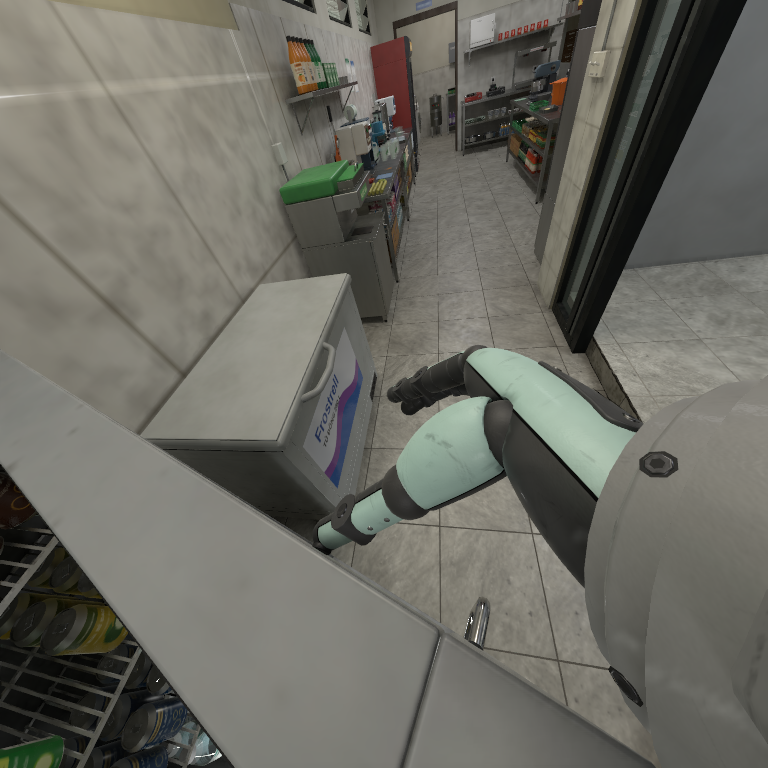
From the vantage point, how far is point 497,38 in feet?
17.60

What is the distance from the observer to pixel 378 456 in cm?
169.1

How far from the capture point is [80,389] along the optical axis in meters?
0.86

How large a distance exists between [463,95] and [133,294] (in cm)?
817.7

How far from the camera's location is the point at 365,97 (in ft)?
14.40

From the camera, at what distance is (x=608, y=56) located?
135.3 cm

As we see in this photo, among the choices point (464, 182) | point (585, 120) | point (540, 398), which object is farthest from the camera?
point (464, 182)

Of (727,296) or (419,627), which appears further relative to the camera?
(727,296)

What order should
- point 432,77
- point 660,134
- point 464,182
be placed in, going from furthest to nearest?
point 432,77 → point 464,182 → point 660,134

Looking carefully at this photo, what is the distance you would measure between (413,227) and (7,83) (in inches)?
152.48

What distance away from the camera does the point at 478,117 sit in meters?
5.90

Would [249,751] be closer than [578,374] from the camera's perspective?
Yes

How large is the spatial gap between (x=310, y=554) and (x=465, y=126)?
8202 mm

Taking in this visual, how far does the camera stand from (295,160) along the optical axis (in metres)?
2.19

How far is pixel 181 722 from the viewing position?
632 mm

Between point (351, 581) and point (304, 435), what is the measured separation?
0.97 m

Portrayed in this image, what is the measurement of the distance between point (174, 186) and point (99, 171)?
29.8cm

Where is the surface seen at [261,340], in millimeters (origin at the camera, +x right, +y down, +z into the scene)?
(-541, -192, 1219)

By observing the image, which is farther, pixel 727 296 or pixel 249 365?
pixel 727 296

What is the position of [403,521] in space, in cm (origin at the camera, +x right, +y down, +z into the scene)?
(10.0, 70.7, 141.9)

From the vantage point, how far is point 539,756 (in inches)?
2.48

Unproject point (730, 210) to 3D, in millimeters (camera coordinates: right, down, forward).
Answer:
(2319, -1161, 1848)

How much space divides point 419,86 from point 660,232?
385.20 inches
